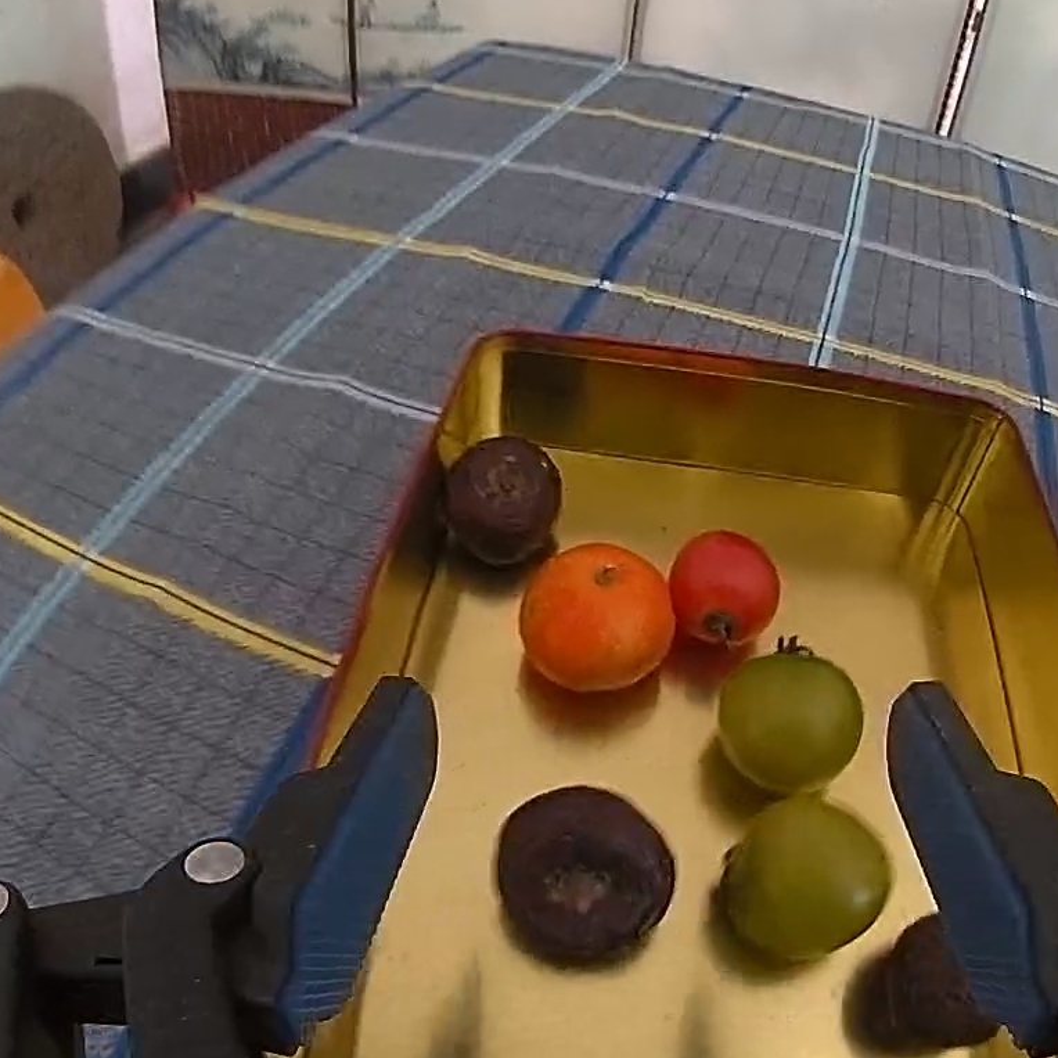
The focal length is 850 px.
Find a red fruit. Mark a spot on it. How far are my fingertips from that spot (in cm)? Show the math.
Where the fingertips would meet: pixel (655, 690), depth ≈ 13.1 cm
Red fruit: pixel (726, 583), depth ≈ 22.9 cm
Forward = object depth − fingertip depth = 22.9 − 13.1 = 9.8 cm
Right of the fingertips ≈ 1.9 cm
Down from the fingertips ≈ -0.4 cm
Straight-line distance = √(forward² + right² + down²) = √(9.8² + 1.9² + (-0.4)²) = 10.0 cm
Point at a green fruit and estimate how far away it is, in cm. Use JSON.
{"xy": [803, 877], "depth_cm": 16.3}
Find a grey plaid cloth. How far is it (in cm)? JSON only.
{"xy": [49, 658], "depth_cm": 20.5}
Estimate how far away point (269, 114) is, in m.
1.38
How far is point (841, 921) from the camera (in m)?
0.16
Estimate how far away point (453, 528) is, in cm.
24.5
